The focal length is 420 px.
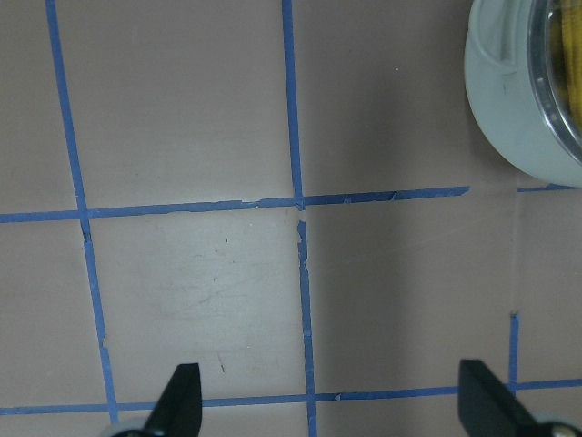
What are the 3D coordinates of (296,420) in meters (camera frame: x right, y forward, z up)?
(0.004, 0.512, -0.243)

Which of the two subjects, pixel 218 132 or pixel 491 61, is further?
pixel 218 132

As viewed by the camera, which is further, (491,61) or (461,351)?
(461,351)

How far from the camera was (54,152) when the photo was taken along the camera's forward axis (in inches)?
17.84

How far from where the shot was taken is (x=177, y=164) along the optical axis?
17.87 inches

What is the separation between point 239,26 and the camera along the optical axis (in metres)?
0.426

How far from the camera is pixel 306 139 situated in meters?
0.447

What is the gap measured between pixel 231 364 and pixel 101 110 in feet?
1.045

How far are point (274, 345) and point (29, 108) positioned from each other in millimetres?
371

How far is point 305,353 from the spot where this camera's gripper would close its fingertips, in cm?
34.9

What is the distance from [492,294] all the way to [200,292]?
33.2 cm

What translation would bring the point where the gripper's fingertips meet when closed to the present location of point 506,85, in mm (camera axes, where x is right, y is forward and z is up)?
(156, 174, 164)

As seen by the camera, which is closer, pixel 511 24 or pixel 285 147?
pixel 511 24

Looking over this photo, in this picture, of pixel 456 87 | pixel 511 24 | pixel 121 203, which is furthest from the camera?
pixel 121 203

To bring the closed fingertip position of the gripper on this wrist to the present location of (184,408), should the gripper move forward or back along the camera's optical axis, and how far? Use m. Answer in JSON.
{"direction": "back", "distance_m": 0.036}

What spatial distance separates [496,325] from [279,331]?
249mm

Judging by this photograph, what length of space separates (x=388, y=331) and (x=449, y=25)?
0.335 metres

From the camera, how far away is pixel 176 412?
0.385 ft

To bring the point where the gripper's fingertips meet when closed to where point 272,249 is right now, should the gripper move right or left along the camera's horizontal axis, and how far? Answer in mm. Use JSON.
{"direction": "left", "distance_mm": 36}

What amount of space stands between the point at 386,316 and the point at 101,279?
1.076ft

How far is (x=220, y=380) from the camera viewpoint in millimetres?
503

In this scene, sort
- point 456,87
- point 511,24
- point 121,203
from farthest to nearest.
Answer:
point 121,203 → point 456,87 → point 511,24

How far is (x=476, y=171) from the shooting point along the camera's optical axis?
0.451m

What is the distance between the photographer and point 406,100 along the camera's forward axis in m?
0.438

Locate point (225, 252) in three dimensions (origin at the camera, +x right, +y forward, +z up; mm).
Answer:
(-77, 472, -36)

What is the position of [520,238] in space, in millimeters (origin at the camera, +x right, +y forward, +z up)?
(250, 465, -20)

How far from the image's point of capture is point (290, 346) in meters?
0.494
